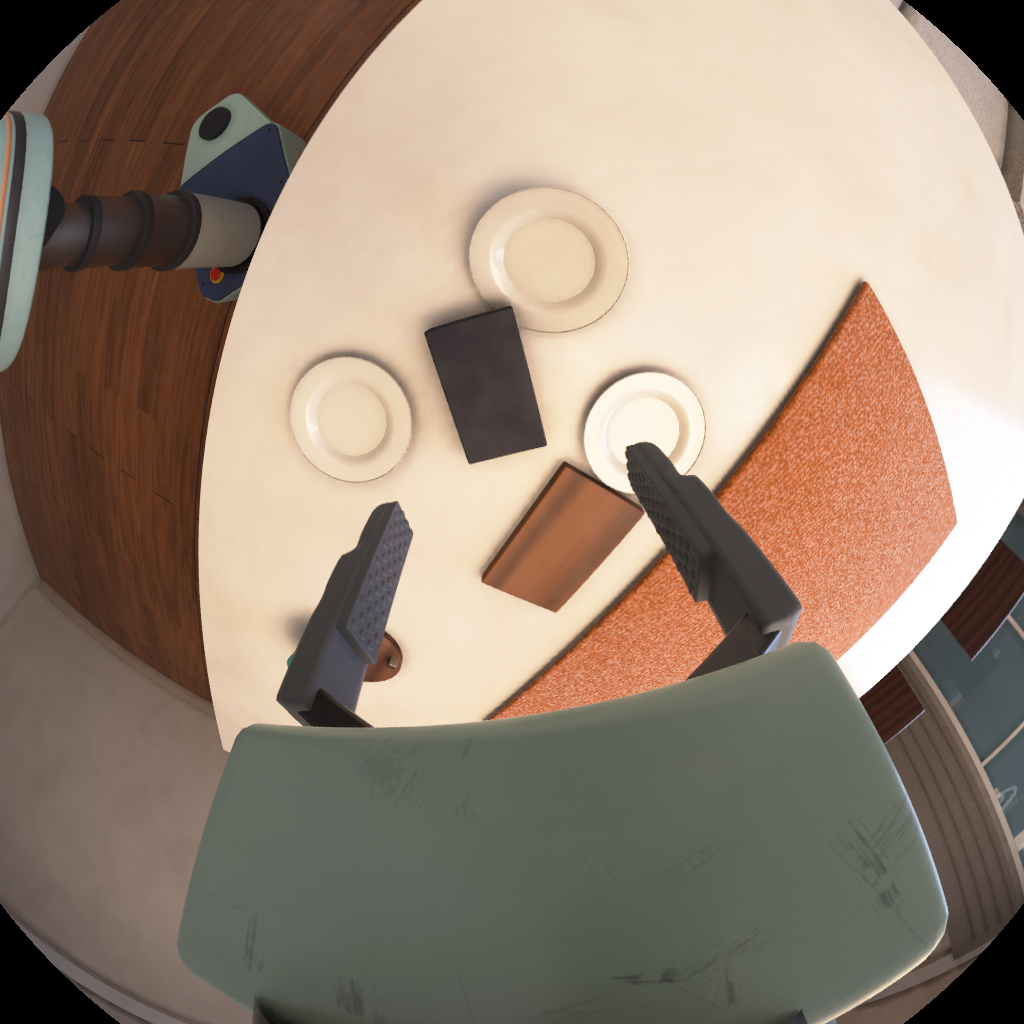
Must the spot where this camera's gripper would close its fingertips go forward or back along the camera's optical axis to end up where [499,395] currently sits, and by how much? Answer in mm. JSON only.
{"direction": "forward", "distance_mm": 164}

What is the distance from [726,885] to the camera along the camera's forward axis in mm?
18

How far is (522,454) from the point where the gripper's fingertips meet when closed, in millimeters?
223

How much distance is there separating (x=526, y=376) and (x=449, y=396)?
0.063m

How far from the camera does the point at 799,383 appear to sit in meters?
0.311

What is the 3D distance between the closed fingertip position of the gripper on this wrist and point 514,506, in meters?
0.247

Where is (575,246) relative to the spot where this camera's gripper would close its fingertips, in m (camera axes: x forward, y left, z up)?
(0.101, -0.046, 0.187)

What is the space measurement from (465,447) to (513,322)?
0.111 metres

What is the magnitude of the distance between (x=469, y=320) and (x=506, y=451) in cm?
11.4

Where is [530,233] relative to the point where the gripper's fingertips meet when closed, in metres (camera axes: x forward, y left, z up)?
(0.099, -0.013, 0.197)

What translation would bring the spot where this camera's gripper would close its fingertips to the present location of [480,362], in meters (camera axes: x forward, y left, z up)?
(0.149, 0.025, 0.108)

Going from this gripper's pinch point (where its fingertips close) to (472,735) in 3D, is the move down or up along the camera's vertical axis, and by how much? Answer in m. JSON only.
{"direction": "down", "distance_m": 0.032}

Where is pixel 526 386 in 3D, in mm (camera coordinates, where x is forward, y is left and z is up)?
(295, -11, 99)

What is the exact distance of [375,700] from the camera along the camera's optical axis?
57.3 cm

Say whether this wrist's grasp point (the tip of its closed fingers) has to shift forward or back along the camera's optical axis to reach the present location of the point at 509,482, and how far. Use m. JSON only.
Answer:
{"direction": "forward", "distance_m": 0.233}

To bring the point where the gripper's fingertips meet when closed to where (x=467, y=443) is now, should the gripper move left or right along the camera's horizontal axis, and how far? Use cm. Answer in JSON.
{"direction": "left", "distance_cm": 3.8}

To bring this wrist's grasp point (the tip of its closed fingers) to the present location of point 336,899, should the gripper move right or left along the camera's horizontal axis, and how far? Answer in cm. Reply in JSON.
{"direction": "left", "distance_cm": 1.8}

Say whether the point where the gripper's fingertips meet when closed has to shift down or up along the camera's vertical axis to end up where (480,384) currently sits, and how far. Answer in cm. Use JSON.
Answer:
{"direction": "up", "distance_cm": 9.3}

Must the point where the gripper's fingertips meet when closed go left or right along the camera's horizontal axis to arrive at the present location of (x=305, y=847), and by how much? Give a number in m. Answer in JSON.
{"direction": "left", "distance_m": 0.024}

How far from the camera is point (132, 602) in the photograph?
156.4 centimetres
